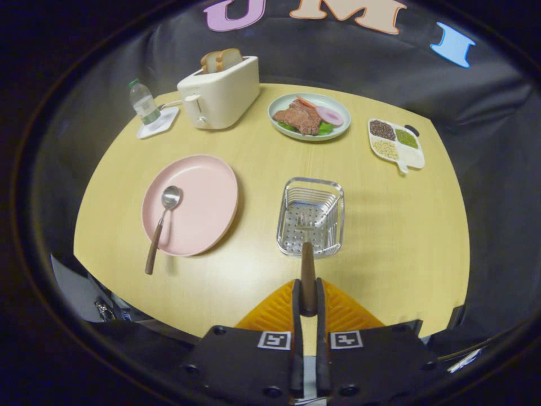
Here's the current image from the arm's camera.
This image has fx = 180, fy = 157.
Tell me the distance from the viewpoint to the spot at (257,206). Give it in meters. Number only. 0.331
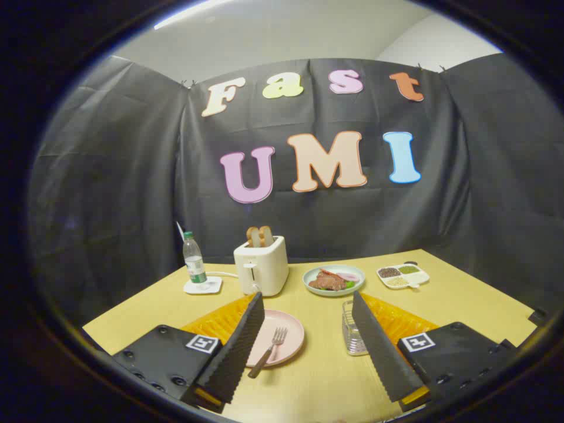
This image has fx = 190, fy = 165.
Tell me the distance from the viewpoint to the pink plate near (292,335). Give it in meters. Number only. 0.337
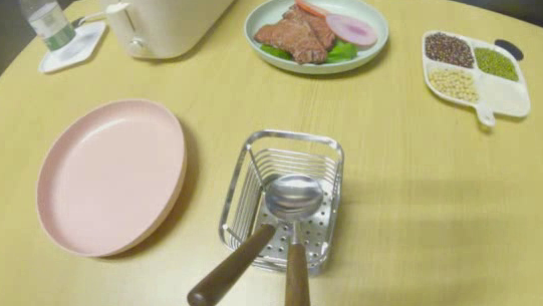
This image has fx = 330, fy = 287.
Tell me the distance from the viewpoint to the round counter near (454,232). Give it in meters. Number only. 0.286
